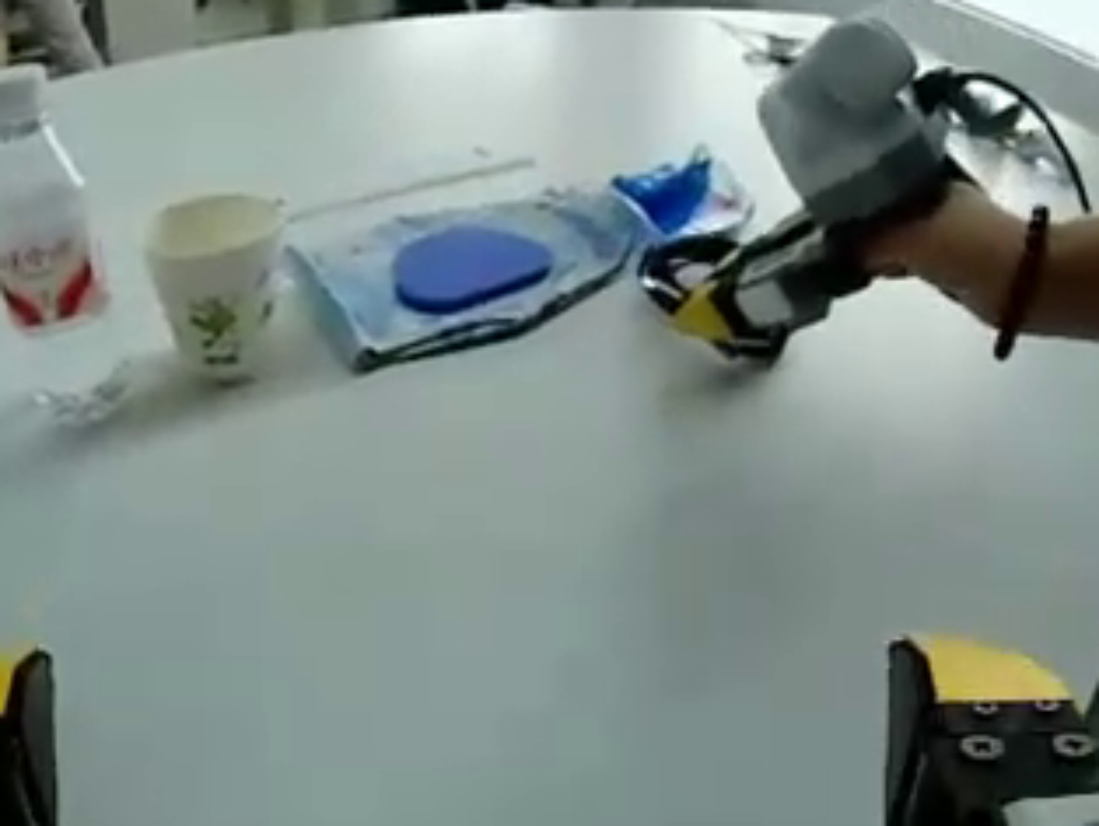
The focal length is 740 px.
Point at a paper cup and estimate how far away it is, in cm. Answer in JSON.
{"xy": [215, 278], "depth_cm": 33.3}
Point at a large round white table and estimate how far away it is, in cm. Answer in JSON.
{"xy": [411, 530], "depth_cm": 30.4}
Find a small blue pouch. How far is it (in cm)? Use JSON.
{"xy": [666, 190], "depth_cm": 53.5}
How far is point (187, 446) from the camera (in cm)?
33.6
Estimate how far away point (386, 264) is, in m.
0.463
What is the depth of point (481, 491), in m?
0.323
